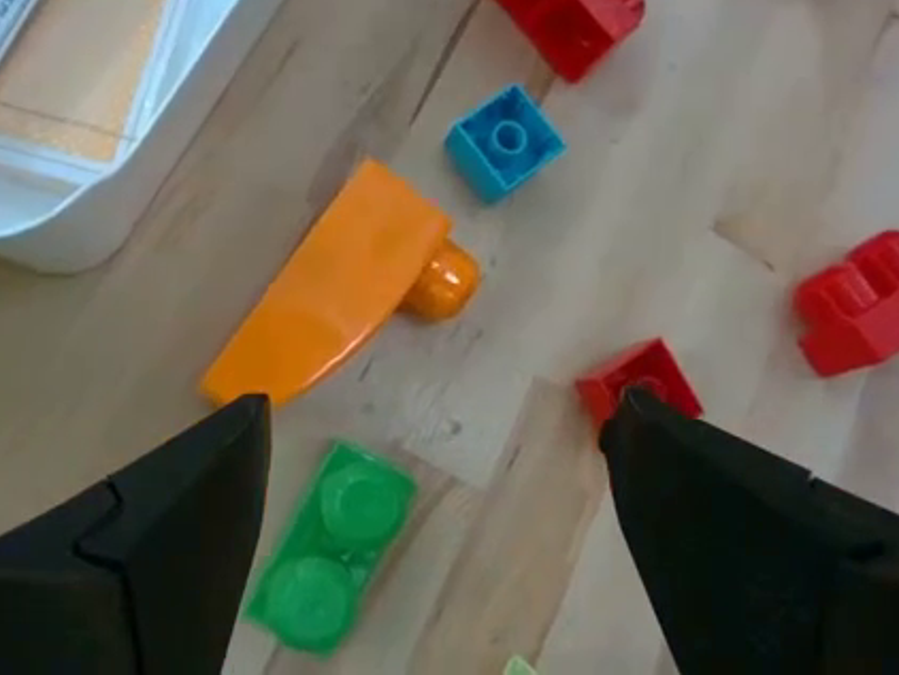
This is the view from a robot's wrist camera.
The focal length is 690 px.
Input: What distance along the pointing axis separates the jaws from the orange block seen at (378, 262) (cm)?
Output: 12.3
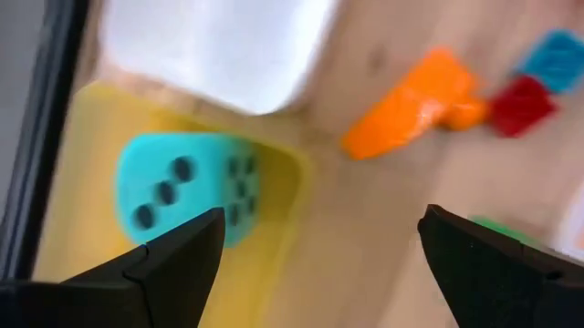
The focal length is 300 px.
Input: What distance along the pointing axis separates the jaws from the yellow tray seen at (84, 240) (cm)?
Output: 16.4
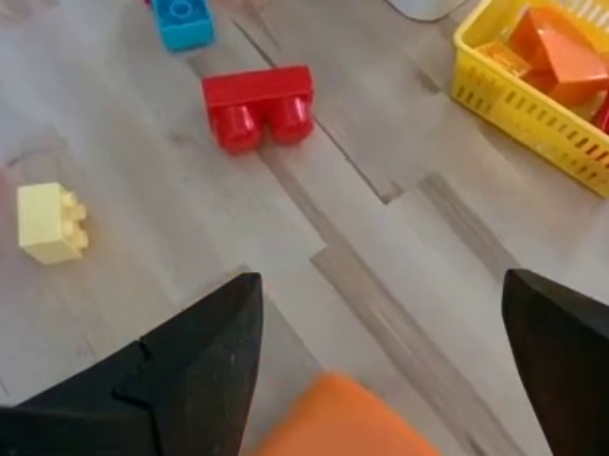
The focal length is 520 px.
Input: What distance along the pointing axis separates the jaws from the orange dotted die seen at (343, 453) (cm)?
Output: 4.7
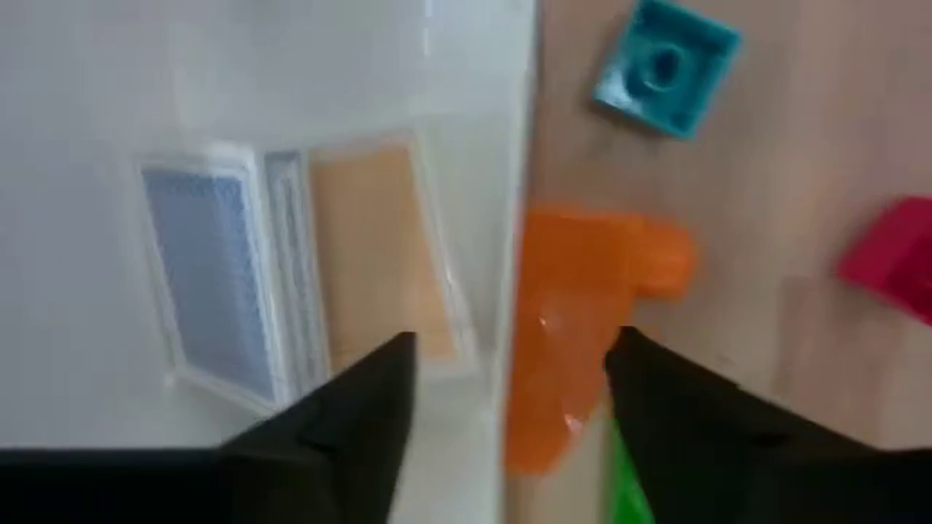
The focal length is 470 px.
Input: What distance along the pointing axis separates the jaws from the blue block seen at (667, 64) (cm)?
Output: 5.5
